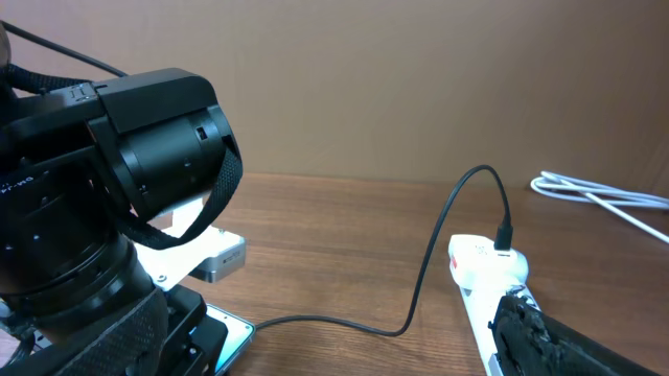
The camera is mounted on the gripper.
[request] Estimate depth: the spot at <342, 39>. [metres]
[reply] 0.540 meters
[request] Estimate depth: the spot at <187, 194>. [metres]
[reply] 0.174 meters
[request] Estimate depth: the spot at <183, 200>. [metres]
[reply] 0.174 meters
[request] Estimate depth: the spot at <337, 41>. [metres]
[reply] 0.543 meters
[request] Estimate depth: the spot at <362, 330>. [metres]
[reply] 0.320 meters
